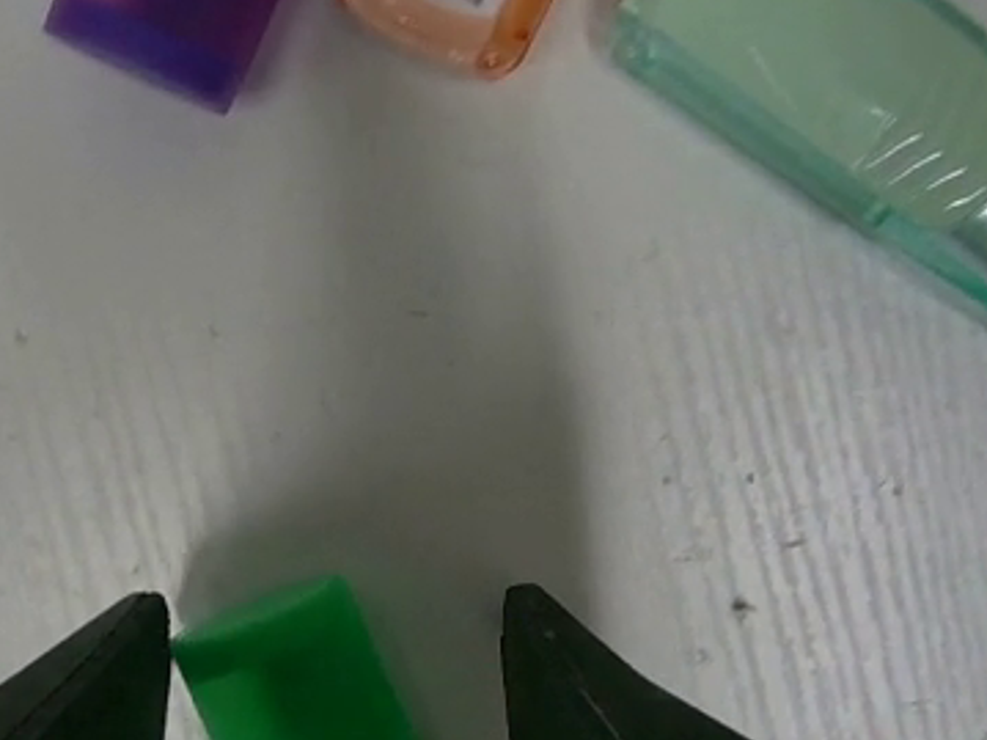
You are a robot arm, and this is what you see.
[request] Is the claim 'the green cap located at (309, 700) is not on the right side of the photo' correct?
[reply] Yes.
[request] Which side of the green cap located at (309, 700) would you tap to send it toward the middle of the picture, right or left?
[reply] Left.
